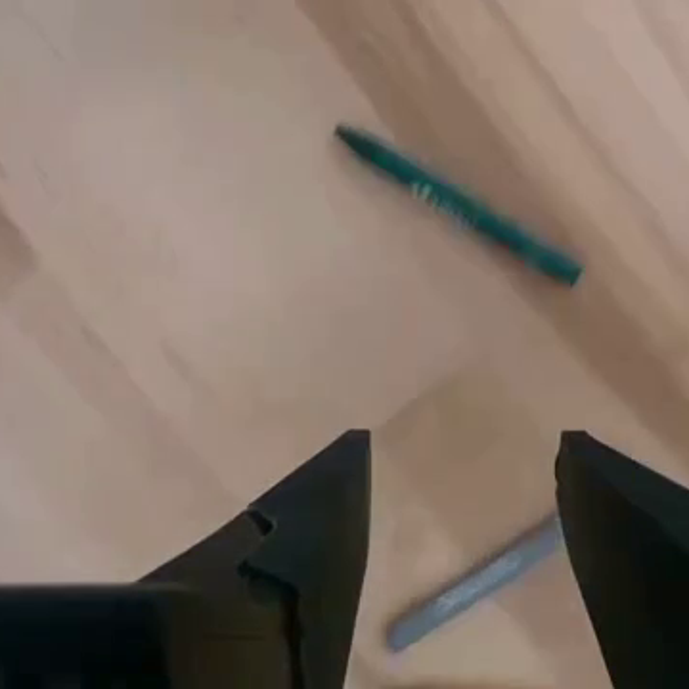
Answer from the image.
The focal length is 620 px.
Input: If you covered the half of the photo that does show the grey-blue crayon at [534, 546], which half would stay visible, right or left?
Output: left
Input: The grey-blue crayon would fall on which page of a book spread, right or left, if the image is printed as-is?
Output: right
